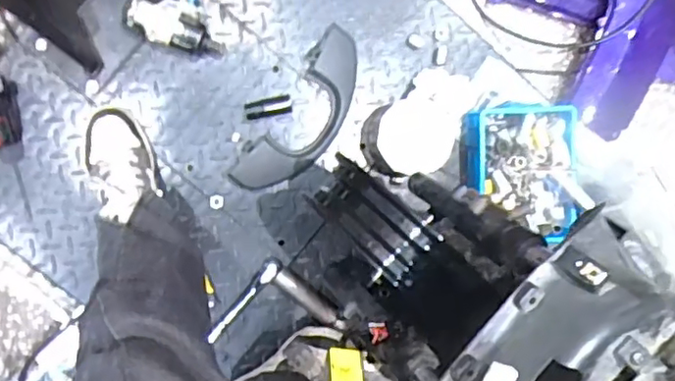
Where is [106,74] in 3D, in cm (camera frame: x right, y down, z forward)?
(-40.9, -20.6, 111.3)

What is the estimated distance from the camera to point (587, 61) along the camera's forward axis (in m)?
1.278

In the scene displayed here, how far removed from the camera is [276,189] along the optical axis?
1.097m

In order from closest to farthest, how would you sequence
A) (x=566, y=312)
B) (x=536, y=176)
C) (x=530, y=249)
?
(x=566, y=312), (x=530, y=249), (x=536, y=176)

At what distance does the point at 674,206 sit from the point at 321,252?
0.786 metres

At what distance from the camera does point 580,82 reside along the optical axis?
1.285 meters

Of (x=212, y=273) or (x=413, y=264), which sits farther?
(x=212, y=273)

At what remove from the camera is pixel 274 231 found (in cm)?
110.0

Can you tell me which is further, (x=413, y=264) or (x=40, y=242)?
(x=40, y=242)

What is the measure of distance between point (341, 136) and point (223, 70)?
0.787ft

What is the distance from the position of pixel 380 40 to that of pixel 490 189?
0.322 m

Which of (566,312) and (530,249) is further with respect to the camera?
(530,249)

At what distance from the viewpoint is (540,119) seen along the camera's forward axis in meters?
1.059

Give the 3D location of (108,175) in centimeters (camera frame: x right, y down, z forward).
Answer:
(-37.5, -2.5, 103.1)

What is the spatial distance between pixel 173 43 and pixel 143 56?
0.197ft

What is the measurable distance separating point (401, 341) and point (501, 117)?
50.1cm

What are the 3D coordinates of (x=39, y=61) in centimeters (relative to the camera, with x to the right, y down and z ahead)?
(-52.0, -22.5, 109.8)

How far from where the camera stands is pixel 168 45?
108.9 cm

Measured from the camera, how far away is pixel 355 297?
81.3 centimetres

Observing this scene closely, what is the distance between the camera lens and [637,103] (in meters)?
1.276

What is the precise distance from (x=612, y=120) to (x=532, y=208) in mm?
368

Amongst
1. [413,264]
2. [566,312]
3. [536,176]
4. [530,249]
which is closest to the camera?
[566,312]

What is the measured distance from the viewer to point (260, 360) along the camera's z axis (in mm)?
1077
